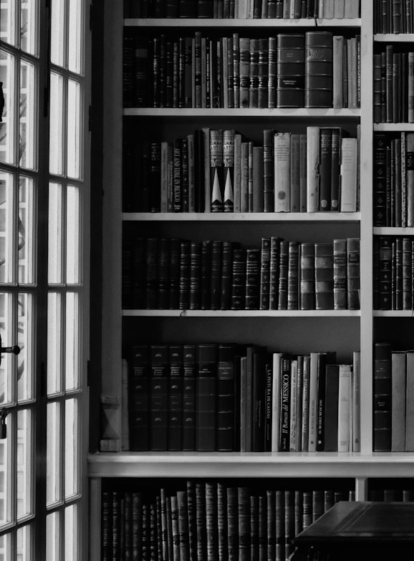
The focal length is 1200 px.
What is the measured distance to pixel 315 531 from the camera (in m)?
2.65

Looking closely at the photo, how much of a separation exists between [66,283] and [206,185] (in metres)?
0.65

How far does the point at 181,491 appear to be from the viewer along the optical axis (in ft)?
13.6

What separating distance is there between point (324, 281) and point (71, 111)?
105 centimetres

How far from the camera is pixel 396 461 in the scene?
4009 millimetres

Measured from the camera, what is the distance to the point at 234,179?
4.25m

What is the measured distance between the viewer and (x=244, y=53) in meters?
4.23

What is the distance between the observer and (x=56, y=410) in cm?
386

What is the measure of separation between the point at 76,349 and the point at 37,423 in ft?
1.48

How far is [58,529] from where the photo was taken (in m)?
3.89

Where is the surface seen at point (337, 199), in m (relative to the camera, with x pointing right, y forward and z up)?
(0.46, 4.23, 0.29)

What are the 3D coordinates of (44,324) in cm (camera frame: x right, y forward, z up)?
(-49, 367, -13)

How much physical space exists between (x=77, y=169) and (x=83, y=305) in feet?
1.51

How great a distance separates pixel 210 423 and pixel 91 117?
114 cm

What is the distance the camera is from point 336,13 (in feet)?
13.8

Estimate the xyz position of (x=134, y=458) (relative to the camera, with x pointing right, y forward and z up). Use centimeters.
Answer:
(-24, 409, -60)

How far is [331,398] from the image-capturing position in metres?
4.21

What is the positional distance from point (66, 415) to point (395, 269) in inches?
48.6
